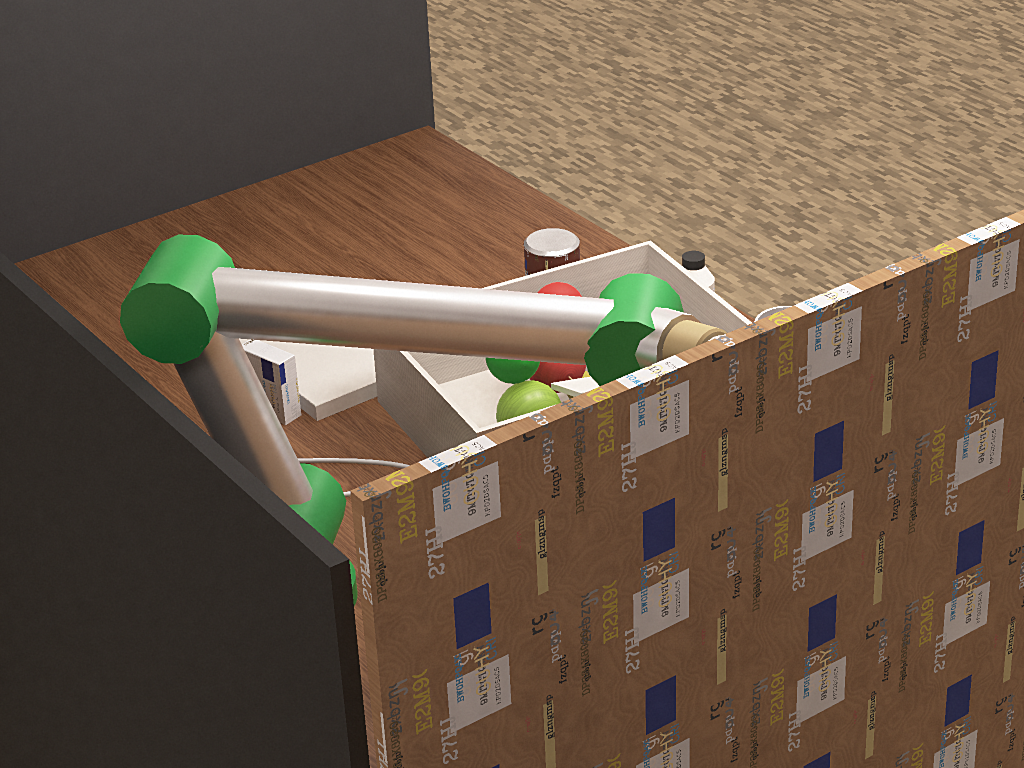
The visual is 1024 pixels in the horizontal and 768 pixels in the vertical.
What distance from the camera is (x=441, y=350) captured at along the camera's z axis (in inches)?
93.06

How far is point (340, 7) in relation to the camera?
3364 mm

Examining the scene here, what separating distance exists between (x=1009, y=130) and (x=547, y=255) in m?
2.366

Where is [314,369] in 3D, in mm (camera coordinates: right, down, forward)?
(-253, -19, 2887)

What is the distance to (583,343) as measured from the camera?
7.798ft

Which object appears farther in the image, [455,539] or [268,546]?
[268,546]

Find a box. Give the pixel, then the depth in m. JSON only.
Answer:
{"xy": [276, 378], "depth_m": 2.788}

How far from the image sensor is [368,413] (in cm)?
283.5

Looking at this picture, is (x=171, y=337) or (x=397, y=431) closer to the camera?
(x=171, y=337)

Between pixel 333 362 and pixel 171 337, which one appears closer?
pixel 171 337

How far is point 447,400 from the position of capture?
8.618 feet

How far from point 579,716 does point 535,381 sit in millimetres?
665

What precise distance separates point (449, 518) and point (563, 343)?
1.566 feet

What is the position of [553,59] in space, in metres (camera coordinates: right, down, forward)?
(0.101, -0.788, 5.466)

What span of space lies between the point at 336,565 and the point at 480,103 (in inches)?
133.39

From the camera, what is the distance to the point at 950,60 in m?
5.361

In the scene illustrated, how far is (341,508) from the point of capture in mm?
2470

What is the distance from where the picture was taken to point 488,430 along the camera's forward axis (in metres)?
2.571
